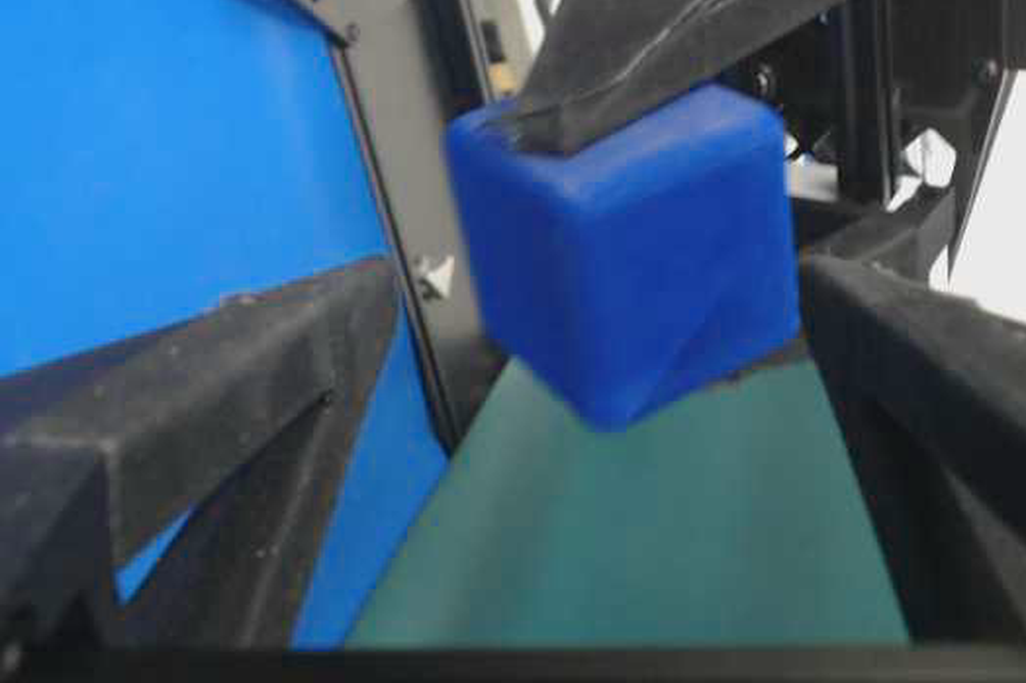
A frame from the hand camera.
The real width of the blue block at <633, 261> is roughly 0.049 m.
